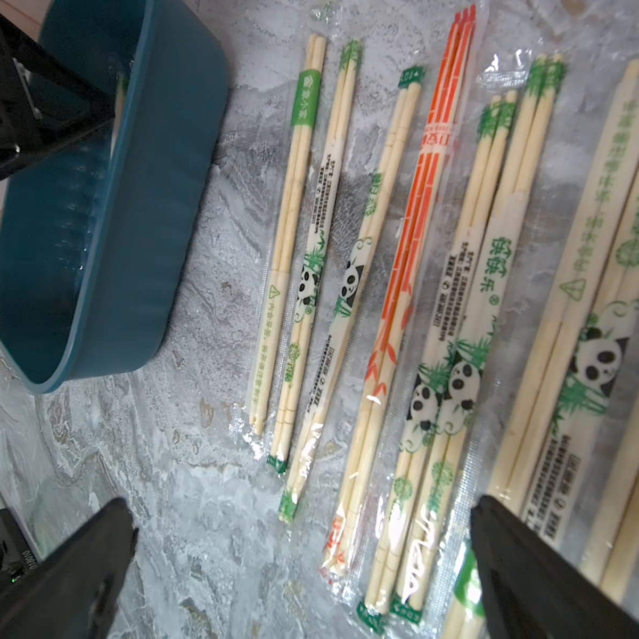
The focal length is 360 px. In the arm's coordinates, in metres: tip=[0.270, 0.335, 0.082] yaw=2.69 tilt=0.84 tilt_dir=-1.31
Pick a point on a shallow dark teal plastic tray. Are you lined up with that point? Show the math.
Shallow dark teal plastic tray: at (107, 258)
Going straight down, the gripper lands at: (402, 467)
Error right in the image ≈ -0.138 m
Error up in the image ≈ 0.091 m
Image right, in the arm's axes = (cos(yaw), sin(yaw)) = (cos(2.69), sin(2.69)) = (-0.900, 0.436)
Image up, in the arm's axes = (-sin(yaw), cos(yaw)) = (-0.436, -0.900)
Move = error right × image right + error up × image up = -0.138 × (-0.900, 0.436) + 0.091 × (-0.436, -0.900) = (0.085, -0.142) m
Goal = tip + move = (0.270, 0.335) + (0.085, -0.142) = (0.355, 0.193) m
Length of the move = √(0.085² + (-0.142)²) = 0.165 m
Lined up (within 0.02 m)? 0.165 ≥ 0.02, so no
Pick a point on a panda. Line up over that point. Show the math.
Panda: at (597, 358)
Going straight down, the gripper lands at: (402, 467)
Error right in the image ≈ 0.065 m
Error up in the image ≈ 0.042 m
Image right, in the arm's axes = (cos(yaw), sin(yaw)) = (cos(2.69), sin(2.69)) = (-0.900, 0.436)
Image up, in the arm's axes = (-sin(yaw), cos(yaw)) = (-0.436, -0.900)
Move = error right × image right + error up × image up = 0.065 × (-0.900, 0.436) + 0.042 × (-0.436, -0.900) = (-0.077, -0.009) m
Goal = tip + move = (0.270, 0.335) + (-0.077, -0.009) = (0.193, 0.326) m
Length of the move = √((-0.077)² + (-0.009)²) = 0.078 m
Lined up before the move (within 0.02 m)? 0.078 ≥ 0.02, so no
